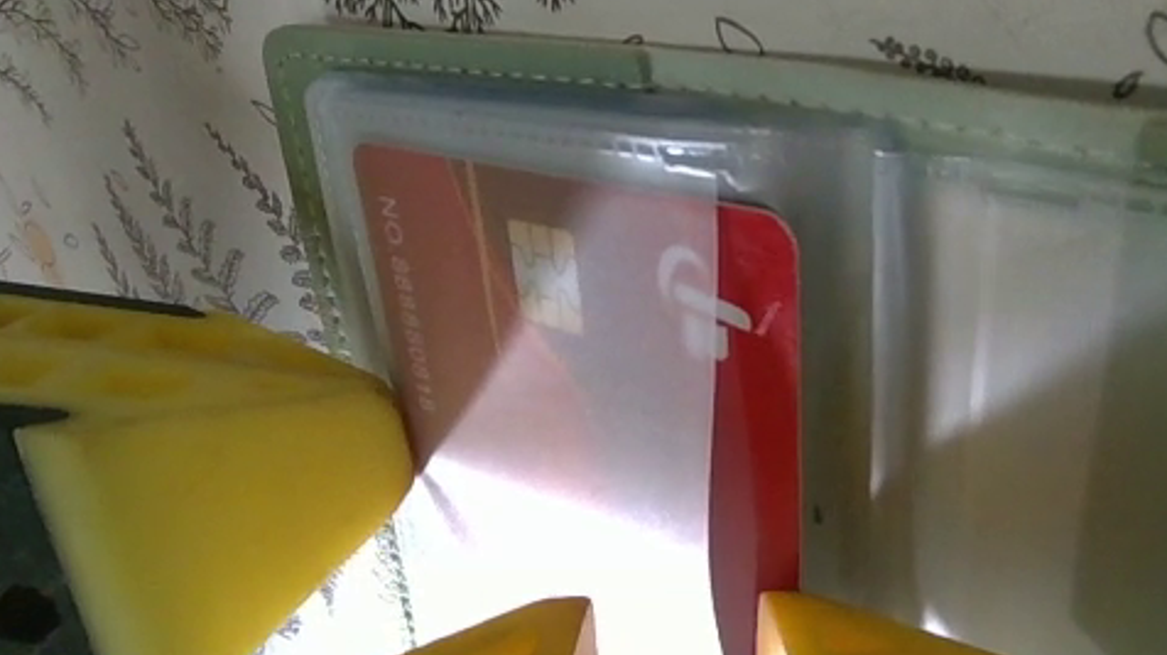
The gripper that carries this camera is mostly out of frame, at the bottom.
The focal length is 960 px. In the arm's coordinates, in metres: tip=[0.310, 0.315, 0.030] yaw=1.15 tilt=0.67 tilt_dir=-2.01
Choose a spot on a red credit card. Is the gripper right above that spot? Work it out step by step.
Red credit card: pixel (552, 312)
Spot straight below the gripper: (745, 571)
Offset right in the picture ≈ -0.028 m
Offset up in the picture ≈ 0.021 m
Picture right, in the arm's axes = (cos(yaw), sin(yaw)) = (cos(1.15), sin(1.15)) = (0.408, 0.913)
Picture up, in the arm's axes = (-sin(yaw), cos(yaw)) = (-0.913, 0.408)
Move = offset right * picture right + offset up * picture up = -0.028 * (0.408, 0.913) + 0.021 * (-0.913, 0.408) = (-0.031, -0.017) m
Target = tip + move = (0.310, 0.315) + (-0.031, -0.017) = (0.279, 0.298) m
Length of the move = sqrt((-0.031)^2 + (-0.017)^2) = 0.035 m
Lined up (within 0.02 m)? 0.035 >= 0.02, so no
